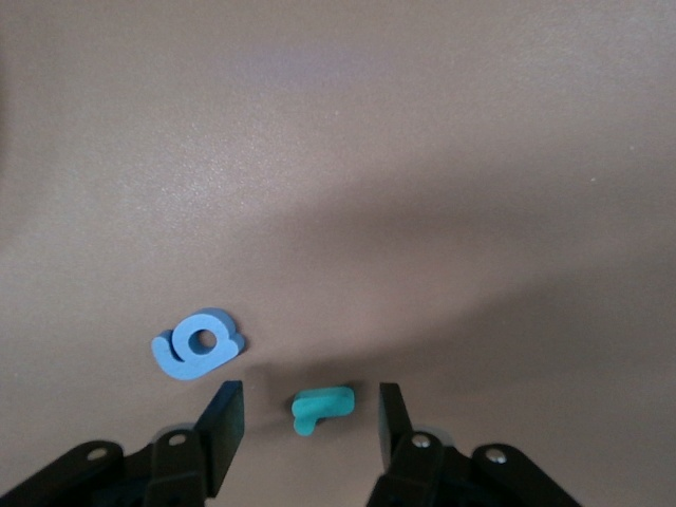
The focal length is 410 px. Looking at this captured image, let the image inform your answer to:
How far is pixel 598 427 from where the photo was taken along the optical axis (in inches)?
6.83

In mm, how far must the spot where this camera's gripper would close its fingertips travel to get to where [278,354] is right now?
25

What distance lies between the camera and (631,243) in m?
0.162

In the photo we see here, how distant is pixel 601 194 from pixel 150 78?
18.3cm

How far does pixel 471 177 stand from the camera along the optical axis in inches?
6.32

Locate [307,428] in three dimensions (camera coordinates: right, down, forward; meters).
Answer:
(-0.014, 0.072, 0.168)

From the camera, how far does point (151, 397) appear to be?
176mm

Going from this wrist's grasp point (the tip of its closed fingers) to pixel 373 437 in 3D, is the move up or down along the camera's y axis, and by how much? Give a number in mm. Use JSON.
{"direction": "down", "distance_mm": 19}

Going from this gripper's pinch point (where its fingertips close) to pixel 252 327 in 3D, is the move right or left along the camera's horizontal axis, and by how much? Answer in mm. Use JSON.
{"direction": "left", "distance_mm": 26}

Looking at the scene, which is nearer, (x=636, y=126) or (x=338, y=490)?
(x=636, y=126)

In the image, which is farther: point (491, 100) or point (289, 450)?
point (289, 450)

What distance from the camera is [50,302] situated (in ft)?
0.563

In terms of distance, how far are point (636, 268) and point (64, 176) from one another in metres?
0.235

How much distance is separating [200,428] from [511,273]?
0.128 metres

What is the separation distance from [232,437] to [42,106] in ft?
0.488

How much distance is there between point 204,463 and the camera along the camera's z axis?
4.49 inches

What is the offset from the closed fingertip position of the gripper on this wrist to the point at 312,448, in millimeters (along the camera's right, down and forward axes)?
(-2, 25, 14)

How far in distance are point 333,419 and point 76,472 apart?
0.100 m

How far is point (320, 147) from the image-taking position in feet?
0.527

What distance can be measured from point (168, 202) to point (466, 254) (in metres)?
0.122

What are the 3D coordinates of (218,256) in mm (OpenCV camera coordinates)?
(-50, 0, 167)

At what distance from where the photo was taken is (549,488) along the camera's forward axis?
9.4 cm

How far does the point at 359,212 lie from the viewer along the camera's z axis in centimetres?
16.3

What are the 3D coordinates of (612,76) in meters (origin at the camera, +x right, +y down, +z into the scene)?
(0.103, -0.068, 0.154)
